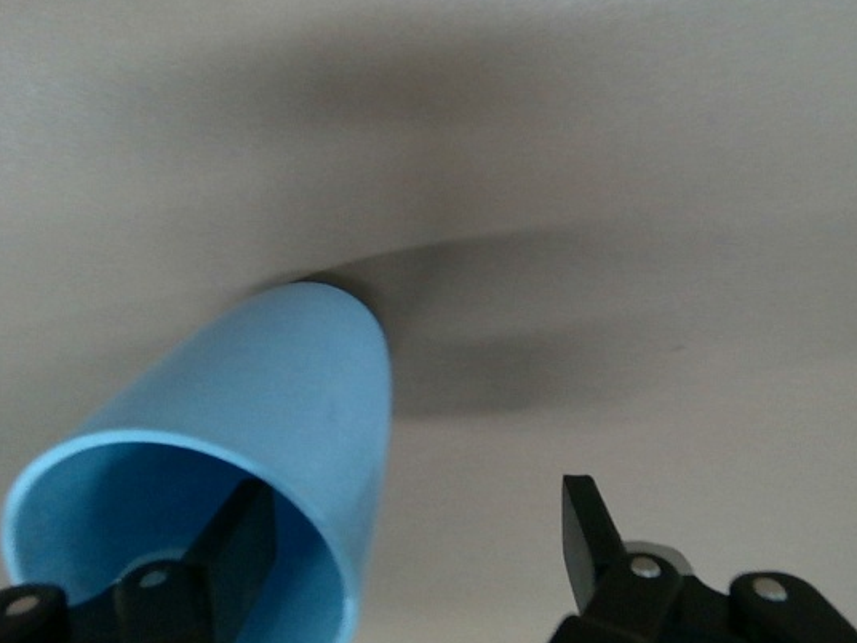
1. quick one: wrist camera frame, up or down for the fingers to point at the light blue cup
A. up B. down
A
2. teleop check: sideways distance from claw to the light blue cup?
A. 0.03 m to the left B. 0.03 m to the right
A
